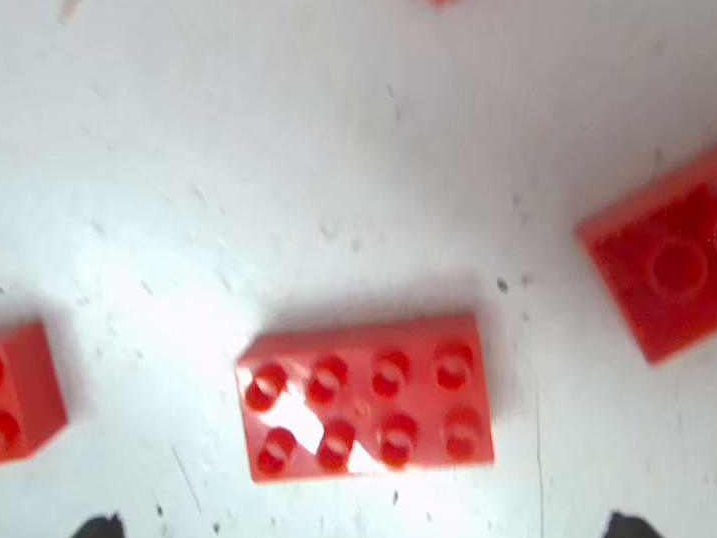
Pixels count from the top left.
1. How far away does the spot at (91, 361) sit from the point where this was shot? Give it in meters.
Its depth is about 0.208 m.
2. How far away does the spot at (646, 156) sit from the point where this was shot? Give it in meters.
Its depth is about 0.177 m.
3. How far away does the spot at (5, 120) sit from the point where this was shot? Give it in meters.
Its depth is about 0.197 m.
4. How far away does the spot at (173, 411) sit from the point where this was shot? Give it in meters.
Its depth is about 0.207 m.
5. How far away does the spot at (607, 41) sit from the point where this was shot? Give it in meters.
Its depth is about 0.172 m.
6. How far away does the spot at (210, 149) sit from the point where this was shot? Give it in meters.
Its depth is about 0.191 m.
